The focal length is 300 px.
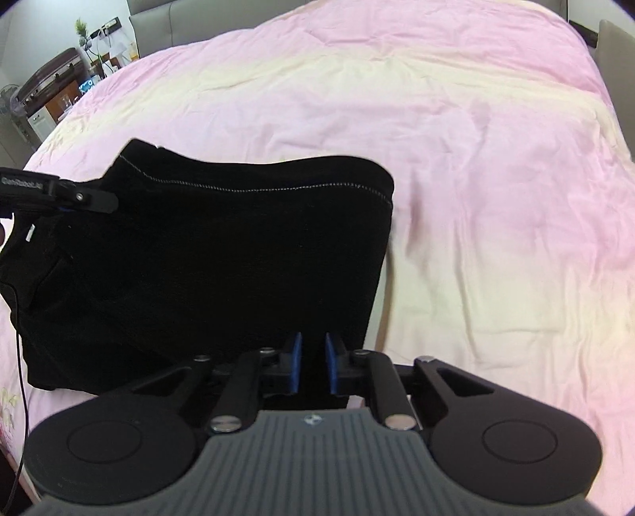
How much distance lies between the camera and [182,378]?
79 millimetres

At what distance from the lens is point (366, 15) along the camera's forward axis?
1.729ft

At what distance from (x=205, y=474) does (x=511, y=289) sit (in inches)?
9.85

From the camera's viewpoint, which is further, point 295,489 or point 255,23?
point 255,23

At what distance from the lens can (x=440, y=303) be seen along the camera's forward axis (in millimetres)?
215

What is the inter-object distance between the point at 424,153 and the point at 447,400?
30.6 cm

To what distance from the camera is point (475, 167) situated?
0.276m

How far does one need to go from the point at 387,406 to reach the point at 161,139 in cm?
52.6

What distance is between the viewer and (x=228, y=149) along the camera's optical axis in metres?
0.367

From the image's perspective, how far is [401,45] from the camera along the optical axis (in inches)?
18.58

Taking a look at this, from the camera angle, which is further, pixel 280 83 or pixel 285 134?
pixel 280 83

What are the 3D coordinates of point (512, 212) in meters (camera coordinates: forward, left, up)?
(0.240, -0.197, 0.053)

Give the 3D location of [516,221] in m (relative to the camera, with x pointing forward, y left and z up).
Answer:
(0.235, -0.197, 0.044)

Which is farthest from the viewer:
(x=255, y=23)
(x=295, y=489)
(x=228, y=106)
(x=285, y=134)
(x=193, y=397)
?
(x=255, y=23)

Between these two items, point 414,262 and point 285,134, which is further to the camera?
point 285,134

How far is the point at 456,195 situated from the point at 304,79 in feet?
1.152

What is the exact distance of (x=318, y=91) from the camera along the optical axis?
41.0cm

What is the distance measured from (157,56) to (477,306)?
1103 millimetres

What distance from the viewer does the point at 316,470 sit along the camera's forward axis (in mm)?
43

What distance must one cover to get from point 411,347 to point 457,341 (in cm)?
3.6

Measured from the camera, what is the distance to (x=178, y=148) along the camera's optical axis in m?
0.399

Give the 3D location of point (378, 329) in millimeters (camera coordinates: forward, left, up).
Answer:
(213, -48, -47)

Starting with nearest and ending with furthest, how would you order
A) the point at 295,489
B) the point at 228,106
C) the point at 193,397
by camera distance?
the point at 295,489
the point at 193,397
the point at 228,106
